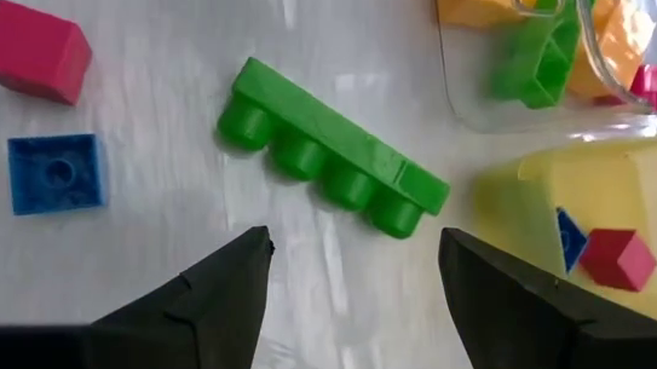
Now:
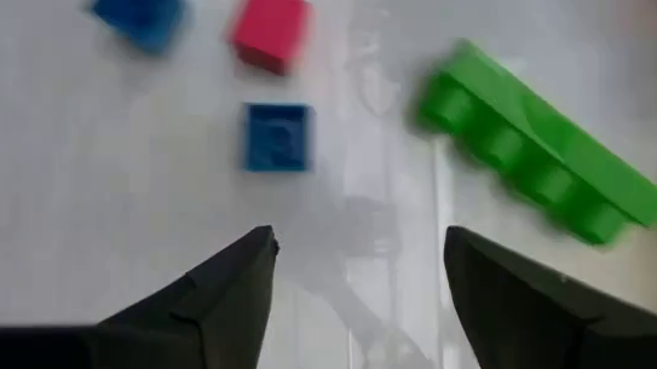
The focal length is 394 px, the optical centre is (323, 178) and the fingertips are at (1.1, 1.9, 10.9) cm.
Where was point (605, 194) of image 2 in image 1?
[400, 191]
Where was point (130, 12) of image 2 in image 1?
out of view
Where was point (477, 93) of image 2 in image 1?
[271, 109]
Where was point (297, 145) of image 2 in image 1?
[84, 179]
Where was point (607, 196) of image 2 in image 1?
[402, 193]
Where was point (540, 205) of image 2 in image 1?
[350, 210]
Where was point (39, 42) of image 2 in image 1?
out of view
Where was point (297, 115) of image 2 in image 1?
[83, 147]
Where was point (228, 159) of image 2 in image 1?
out of view
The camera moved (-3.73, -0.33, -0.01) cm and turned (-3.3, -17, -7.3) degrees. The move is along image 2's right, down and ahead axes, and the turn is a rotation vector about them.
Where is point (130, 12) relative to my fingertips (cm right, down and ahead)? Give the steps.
In image 1: out of view, so can't triangulate
Depth by eye ≈ 18.3 cm
Right of the camera ≈ -9.1 cm
Down from the camera ≈ -7.8 cm
From the fingertips = (right, down, depth) - fingertips = (-9.1, -7.8, 18.3) - (1.1, 1.9, 10.9) = (-10.2, -9.7, 7.4) cm
Between the fingers? no
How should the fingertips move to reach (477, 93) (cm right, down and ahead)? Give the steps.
In image 1: (271, 109)
Lens distortion: small
Without the rotation = (271, 109) rotated by (3.3, 17, 7.3) degrees = (400, 86)
Shift in x = 400 - 477 = -77 px
Pixels from centre = 400 - 323 = 77 px
Depth = (focal length · move right - pixels from centre · move ahead) / shift = (394 · (-3.73) - 77 · (-0.01)) / (-77) = (-1469.62 - (-0.77)) / (-77) = -1468.85 / (-77) = 19.1 cm
Right of the camera = (x - centre x) · depth / focal length = (477 - 323) · 19.1 / 394 = 7.5 cm
Down from the camera = (y - centre y) · depth / focal length = (93 - 178) · 19.1 / 394 = -4.1 cm
From the fingertips = (right, down, depth) - fingertips = (7.5, -4.1, 19.1) - (1.1, 1.9, 10.9) = (6.4, -6.0, 8.2) cm
Between the fingers? no
